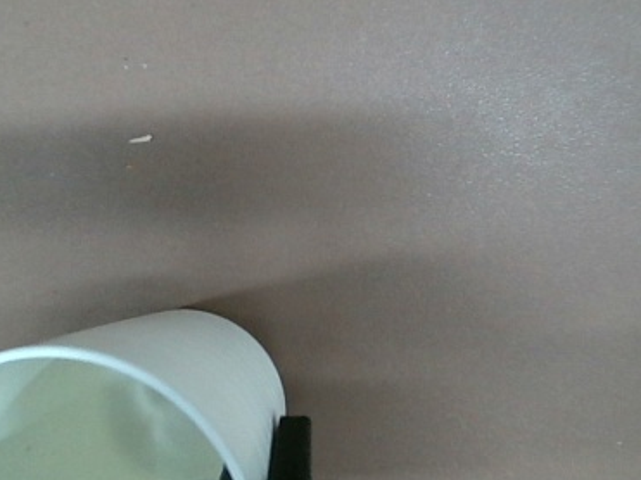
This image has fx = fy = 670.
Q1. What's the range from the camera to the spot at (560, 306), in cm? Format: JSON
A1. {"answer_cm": 19.0}

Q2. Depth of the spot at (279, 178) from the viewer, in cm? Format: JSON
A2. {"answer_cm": 18.9}

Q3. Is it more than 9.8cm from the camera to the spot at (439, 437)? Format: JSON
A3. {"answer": true}

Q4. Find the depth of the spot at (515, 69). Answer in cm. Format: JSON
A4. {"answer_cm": 18.2}

